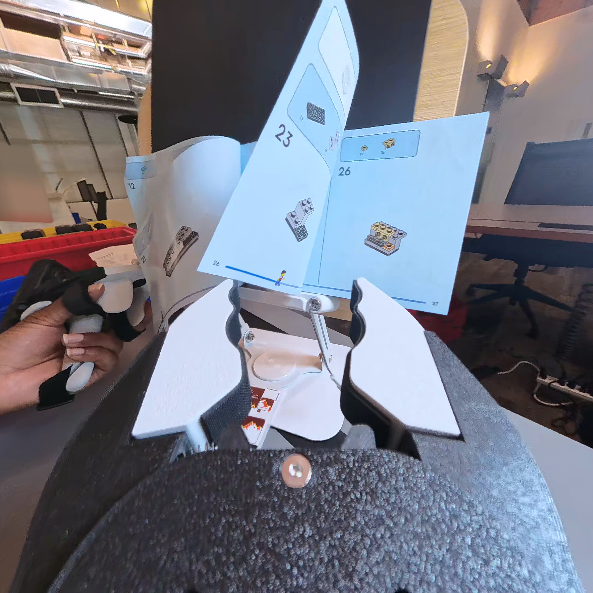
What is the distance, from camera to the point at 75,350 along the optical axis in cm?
24.6

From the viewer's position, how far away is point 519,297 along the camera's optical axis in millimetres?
1680

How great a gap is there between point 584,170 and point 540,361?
1185 mm

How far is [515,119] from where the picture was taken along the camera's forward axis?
4.723 meters

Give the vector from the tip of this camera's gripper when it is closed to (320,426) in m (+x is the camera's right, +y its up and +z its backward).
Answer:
(0.027, -0.152, -0.132)

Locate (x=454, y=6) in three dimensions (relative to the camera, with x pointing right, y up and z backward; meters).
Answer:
(0.099, 0.181, -0.155)

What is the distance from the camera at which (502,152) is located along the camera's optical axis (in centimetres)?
496.8

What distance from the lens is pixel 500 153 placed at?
4992 mm

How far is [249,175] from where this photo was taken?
0.128 m

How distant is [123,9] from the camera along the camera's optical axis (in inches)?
101.80

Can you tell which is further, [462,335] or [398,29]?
[462,335]

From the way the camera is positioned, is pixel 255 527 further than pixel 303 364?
No

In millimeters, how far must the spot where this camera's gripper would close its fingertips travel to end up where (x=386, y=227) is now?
86

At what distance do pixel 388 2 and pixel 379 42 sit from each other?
23 mm

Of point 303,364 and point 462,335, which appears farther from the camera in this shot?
point 462,335

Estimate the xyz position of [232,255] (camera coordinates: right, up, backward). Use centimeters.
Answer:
(-3.4, 2.1, -13.0)

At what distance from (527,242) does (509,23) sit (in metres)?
4.971

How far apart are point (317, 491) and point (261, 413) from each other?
27.1 centimetres

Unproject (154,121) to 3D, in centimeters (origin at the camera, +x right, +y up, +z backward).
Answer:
(-16.4, 20.1, -28.6)

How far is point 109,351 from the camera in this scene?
27.1 cm

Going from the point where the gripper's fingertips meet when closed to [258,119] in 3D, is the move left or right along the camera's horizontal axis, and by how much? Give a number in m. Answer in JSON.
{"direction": "left", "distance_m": 0.034}

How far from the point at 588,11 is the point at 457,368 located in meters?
7.389

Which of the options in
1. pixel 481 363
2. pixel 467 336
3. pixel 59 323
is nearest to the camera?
pixel 59 323

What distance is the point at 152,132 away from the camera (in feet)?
0.953

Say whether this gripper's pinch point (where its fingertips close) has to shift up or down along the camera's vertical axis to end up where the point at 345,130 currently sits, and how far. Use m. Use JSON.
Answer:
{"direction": "up", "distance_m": 0.118}

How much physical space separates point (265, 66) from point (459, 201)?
0.196 metres

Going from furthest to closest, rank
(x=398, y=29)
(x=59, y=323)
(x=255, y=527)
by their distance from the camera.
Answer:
(x=59, y=323) > (x=398, y=29) > (x=255, y=527)
